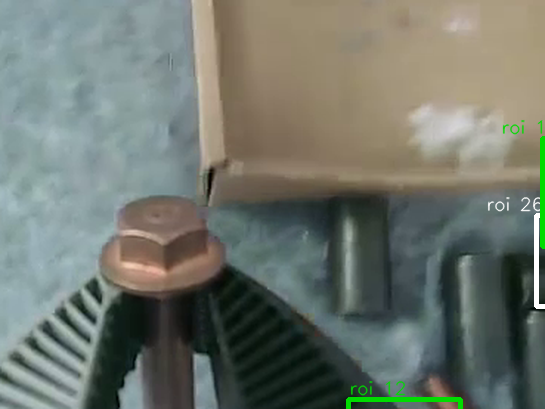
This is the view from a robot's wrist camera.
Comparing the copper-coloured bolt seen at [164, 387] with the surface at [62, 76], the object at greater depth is the surface at [62, 76].
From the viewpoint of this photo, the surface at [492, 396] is 199 mm away.
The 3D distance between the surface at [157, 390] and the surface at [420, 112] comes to 135 mm.
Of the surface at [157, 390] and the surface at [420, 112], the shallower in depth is the surface at [157, 390].
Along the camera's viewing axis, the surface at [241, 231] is 205 mm out.
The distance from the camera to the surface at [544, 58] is 225 mm.
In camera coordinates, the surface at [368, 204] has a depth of 200 mm.
